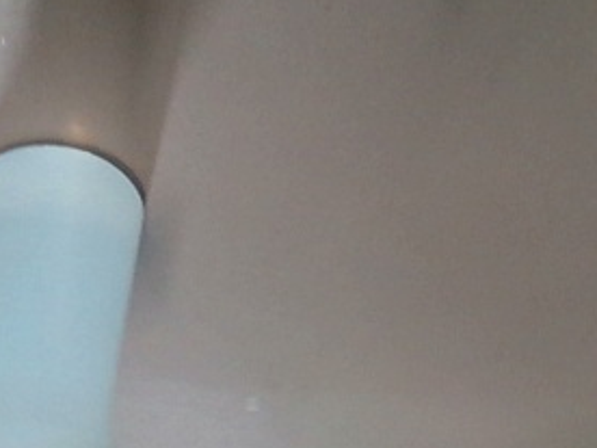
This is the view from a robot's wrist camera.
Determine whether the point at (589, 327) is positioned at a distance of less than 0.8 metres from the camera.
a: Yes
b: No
a: Yes
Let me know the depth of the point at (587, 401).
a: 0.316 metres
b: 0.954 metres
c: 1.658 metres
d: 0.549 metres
d: 0.549 metres
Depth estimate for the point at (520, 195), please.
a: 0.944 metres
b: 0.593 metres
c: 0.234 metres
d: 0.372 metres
d: 0.372 metres
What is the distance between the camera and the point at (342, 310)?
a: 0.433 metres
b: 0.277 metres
a: 0.433 metres
